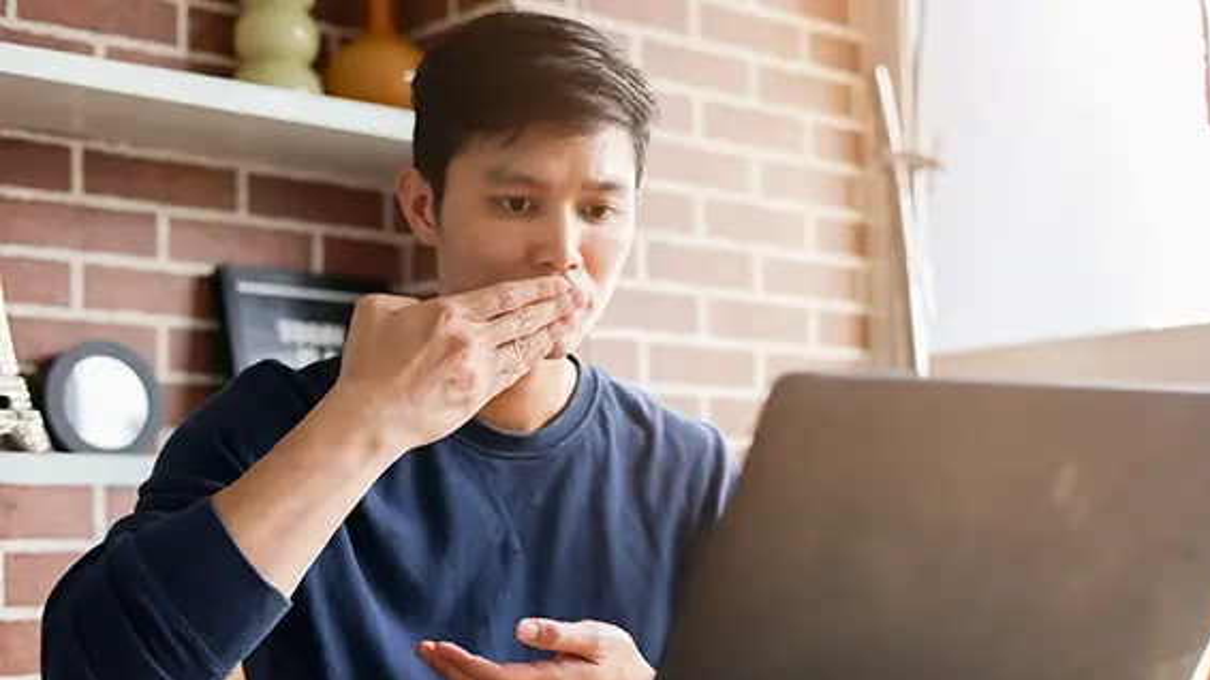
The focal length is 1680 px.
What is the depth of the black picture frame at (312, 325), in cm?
232.2
